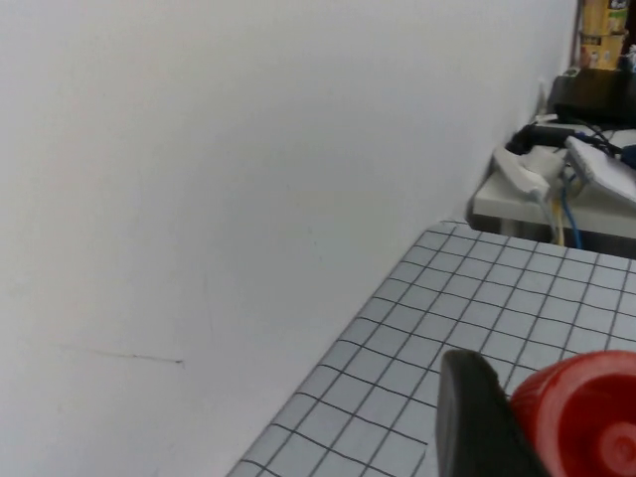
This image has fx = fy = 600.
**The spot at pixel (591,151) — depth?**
roughly 100.8 cm

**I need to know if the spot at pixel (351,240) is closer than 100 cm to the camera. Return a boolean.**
true

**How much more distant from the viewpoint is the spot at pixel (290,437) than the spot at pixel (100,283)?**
roughly 21.5 cm

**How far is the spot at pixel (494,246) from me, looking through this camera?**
roughly 88.1 cm

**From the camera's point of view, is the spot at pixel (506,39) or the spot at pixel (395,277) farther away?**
the spot at pixel (506,39)

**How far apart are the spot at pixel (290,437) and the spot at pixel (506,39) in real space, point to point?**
roughly 78.6 cm

